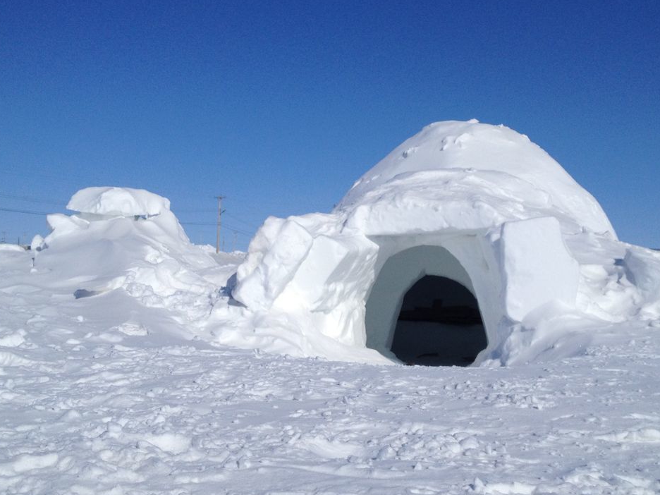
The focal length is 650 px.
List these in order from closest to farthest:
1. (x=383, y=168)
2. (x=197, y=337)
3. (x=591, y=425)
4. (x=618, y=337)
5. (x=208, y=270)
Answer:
1. (x=591, y=425)
2. (x=618, y=337)
3. (x=197, y=337)
4. (x=208, y=270)
5. (x=383, y=168)

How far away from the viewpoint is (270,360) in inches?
255

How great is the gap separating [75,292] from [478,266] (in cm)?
580

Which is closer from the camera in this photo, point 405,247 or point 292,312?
point 292,312

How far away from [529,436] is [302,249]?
16.5 feet

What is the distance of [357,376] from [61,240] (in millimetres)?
8384

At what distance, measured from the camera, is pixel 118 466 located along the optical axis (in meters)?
3.35

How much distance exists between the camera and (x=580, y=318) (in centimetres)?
716

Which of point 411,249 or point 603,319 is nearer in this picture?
point 603,319

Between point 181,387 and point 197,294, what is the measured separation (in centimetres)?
423

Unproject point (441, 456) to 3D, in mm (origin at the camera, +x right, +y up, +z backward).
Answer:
(601, -1123, -3466)

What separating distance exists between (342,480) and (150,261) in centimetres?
801

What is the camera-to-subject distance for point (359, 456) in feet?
11.6

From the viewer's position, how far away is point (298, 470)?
3.34m

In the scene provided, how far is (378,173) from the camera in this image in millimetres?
13748

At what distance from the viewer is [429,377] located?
5.57 meters

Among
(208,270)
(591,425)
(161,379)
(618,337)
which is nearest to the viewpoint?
(591,425)

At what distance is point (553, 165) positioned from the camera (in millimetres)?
13462

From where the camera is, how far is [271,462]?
3.45 meters

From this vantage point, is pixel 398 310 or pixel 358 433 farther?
pixel 398 310

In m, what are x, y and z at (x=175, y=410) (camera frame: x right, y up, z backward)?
(-1.03, -1.09, -4.40)

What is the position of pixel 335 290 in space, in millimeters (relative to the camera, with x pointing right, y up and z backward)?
(91, -616, -9373)

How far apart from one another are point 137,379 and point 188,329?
2641 mm
